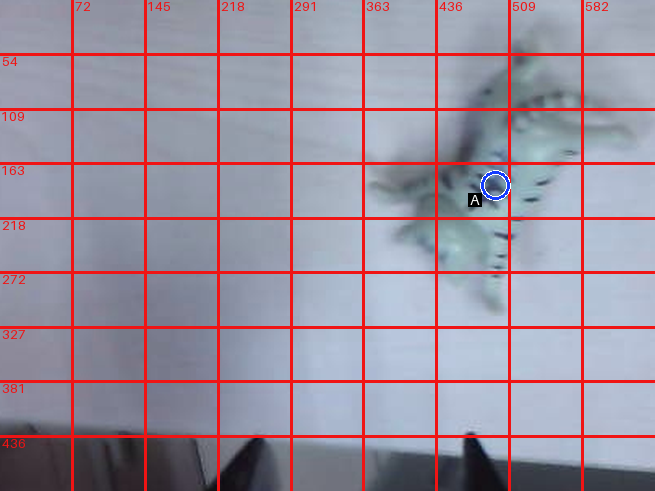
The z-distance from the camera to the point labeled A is 16.2 cm.
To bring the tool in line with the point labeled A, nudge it right.
